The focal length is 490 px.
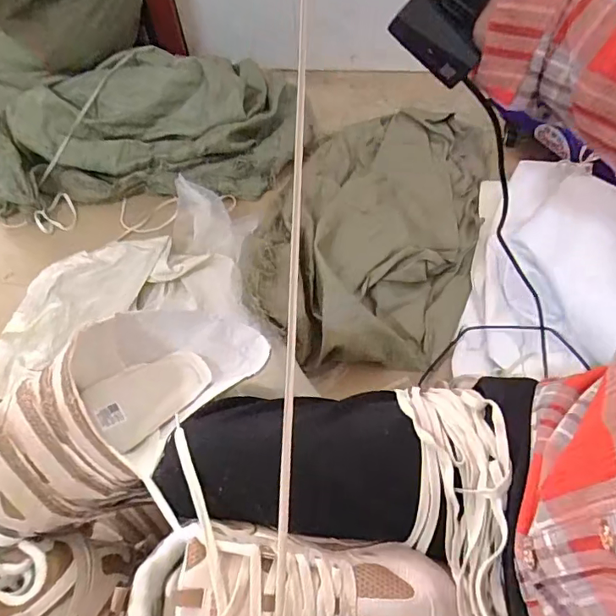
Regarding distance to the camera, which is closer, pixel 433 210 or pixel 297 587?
pixel 297 587

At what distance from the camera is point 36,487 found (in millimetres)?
398

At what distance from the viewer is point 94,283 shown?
0.899 meters

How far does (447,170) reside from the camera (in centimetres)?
108.6

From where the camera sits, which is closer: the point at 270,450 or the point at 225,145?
the point at 270,450

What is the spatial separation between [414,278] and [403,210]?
0.666ft

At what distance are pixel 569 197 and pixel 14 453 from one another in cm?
89.7

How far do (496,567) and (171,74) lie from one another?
1.096 m

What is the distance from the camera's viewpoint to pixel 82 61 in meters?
1.123

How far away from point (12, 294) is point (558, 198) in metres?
1.069

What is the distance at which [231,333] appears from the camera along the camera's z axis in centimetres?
58.2

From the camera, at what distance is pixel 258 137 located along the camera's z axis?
1.166 metres

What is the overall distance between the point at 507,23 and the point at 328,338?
525 millimetres

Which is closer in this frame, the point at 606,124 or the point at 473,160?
the point at 606,124

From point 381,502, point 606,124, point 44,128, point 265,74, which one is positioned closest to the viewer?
point 606,124

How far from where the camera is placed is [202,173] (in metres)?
1.098

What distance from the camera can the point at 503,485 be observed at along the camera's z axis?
1.230ft

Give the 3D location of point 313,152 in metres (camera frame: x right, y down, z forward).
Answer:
(0.013, -0.370, 1.174)

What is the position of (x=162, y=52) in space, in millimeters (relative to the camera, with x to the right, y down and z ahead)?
(-337, -589, 1138)

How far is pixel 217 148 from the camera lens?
108.7cm

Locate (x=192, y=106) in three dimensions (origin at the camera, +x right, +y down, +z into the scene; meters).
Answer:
(-0.256, -0.447, 1.093)

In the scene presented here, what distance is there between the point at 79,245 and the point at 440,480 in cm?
95.3

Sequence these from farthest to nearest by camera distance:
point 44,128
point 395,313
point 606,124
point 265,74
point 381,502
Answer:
1. point 265,74
2. point 44,128
3. point 395,313
4. point 381,502
5. point 606,124
